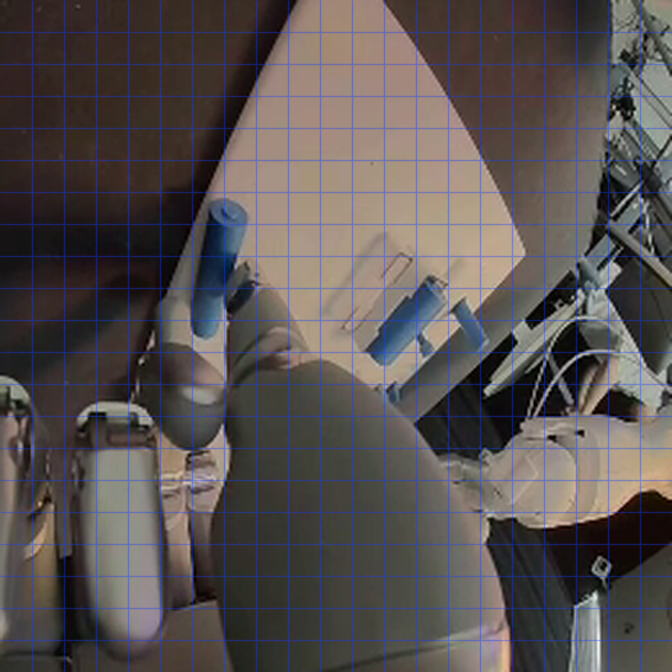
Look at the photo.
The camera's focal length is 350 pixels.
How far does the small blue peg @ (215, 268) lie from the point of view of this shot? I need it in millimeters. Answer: Roughly 119 mm.
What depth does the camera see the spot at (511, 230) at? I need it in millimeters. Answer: About 316 mm from the camera.
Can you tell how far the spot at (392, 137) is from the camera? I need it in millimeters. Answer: I'd estimate 149 mm.
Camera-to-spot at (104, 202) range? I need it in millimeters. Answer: About 93 mm.
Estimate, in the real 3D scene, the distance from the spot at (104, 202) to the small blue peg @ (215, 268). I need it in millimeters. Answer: Best guess: 44 mm.
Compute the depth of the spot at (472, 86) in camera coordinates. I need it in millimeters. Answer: 158 mm or so.
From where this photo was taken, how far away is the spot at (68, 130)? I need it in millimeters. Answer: Roughly 72 mm from the viewpoint.
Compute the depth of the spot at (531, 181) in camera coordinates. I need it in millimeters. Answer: It's about 273 mm away.
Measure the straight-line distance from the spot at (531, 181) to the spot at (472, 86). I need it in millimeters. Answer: approx 152 mm
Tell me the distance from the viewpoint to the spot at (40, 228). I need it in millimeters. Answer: The spot at (40, 228) sits about 81 mm away.
